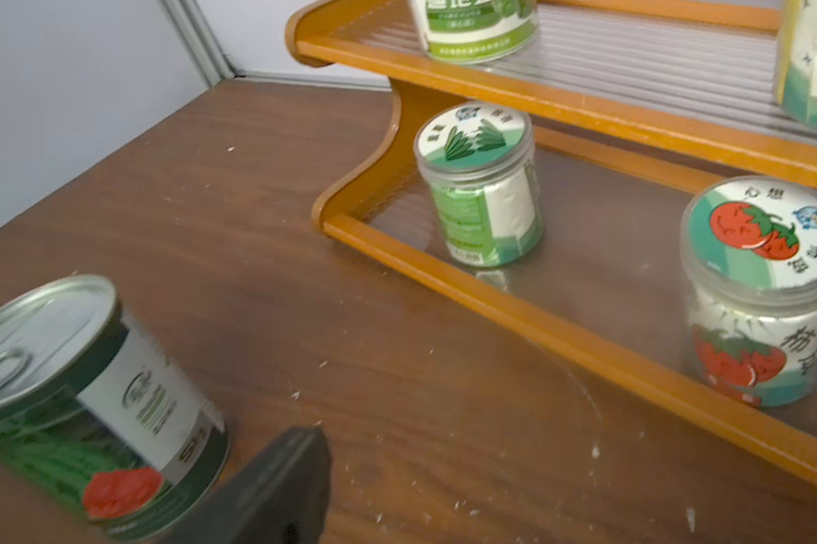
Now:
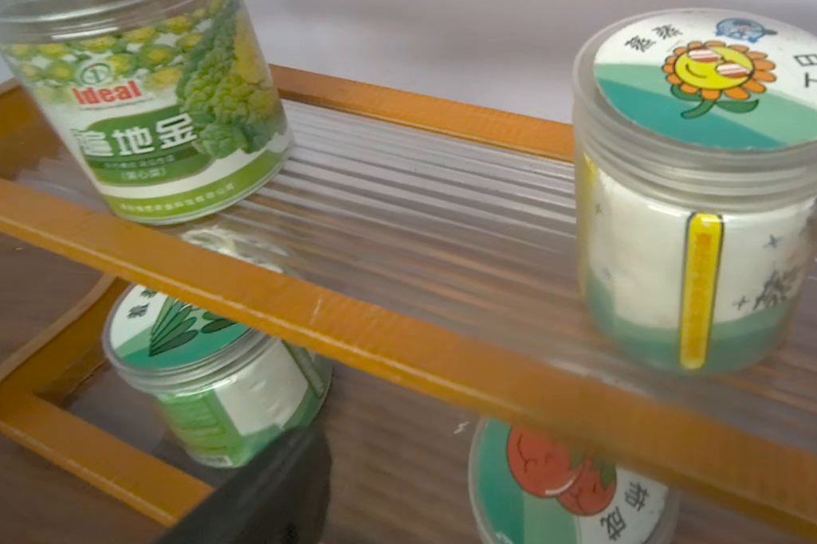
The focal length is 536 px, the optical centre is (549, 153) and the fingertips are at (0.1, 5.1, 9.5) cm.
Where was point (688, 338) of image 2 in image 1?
out of view
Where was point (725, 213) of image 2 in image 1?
out of view
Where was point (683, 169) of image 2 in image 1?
out of view
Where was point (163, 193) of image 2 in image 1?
[468, 40]
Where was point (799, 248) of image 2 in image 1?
out of view
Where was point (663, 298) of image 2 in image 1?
out of view
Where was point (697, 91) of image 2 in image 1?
out of view
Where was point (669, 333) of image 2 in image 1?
out of view
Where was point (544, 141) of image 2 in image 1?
[738, 17]
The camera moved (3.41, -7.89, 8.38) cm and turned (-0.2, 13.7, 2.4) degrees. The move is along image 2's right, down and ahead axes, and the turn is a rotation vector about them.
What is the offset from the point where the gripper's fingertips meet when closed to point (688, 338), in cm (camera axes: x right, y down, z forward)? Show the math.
In image 1: out of view, so can't triangulate
Estimated depth ≈ 16.8 cm
Right of the camera ≈ 4.3 cm
Down from the camera ≈ 5.4 cm
Offset = (right, down, depth) - fingertips = (4.3, 5.4, 16.8) - (0.1, 5.1, 9.5) = (4.2, 0.3, 7.3) cm
Between the fingers? no
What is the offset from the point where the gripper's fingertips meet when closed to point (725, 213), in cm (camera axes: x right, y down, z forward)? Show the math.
In image 1: out of view, so can't triangulate
Estimated depth ≈ 14.0 cm
Right of the camera ≈ 4.6 cm
Down from the camera ≈ 1.4 cm
Offset = (right, down, depth) - fingertips = (4.6, 1.4, 14.0) - (0.1, 5.1, 9.5) = (4.5, -3.7, 4.5) cm
Between the fingers? no
